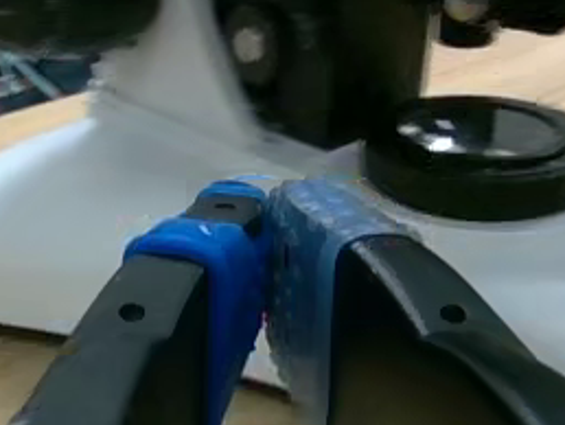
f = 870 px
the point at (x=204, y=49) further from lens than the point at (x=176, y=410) yep
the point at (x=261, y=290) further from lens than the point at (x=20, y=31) nope
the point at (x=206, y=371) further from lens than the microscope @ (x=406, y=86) nope
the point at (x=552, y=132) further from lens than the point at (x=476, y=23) yep
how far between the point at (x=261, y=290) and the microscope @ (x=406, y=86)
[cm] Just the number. 15.3
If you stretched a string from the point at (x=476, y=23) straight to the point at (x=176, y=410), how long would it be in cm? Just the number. 12.2
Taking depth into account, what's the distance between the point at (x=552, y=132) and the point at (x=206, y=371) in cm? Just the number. 16.4
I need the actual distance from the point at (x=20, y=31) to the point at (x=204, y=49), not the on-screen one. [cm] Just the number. 5.6
